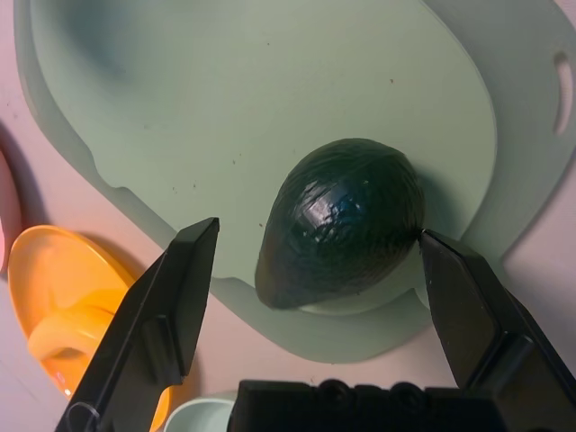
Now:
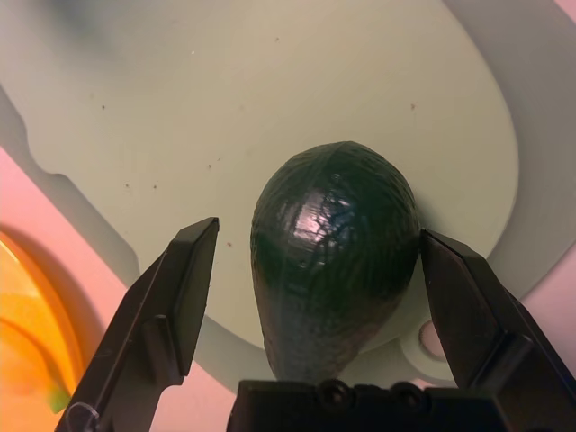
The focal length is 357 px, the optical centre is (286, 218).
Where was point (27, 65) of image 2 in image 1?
[84, 103]
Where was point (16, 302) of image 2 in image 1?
[110, 295]
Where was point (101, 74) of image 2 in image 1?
[138, 100]
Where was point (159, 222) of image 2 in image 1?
[204, 215]
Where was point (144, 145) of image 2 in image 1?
[180, 153]
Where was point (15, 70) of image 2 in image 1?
[76, 109]
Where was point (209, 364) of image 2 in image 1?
[263, 328]
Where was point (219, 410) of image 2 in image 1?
[277, 366]
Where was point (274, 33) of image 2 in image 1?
[265, 39]
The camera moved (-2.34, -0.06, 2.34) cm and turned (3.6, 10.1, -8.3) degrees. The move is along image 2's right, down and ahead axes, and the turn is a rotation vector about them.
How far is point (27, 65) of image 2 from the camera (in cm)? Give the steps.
Same point in image 1: (84, 103)
Lens distortion: small
Without the rotation = (84, 103) rotated by (-3.6, -10.1, 8.3) degrees = (17, 80)
Parallax in y = 80 - 65 = 15 px
Pixels from centre = 80 - 218 = -138 px
Depth = (focal length * move down - pixels from centre * move ahead) / parallax = (357 * (-0.06) - (-138) * 2.34) / 15 = (-21.42 - (-322.92)) / 15 = 301.5 / 15 = 20.1 cm
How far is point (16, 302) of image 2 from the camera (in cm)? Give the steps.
Same point in image 1: (110, 295)
Lens distortion: small
Without the rotation = (110, 295) rotated by (-3.6, -10.1, 8.3) degrees = (7, 294)
Parallax in x = 7 - 16 = -9 px, too small to triangulate
Estimated depth ≈ 23.5 cm
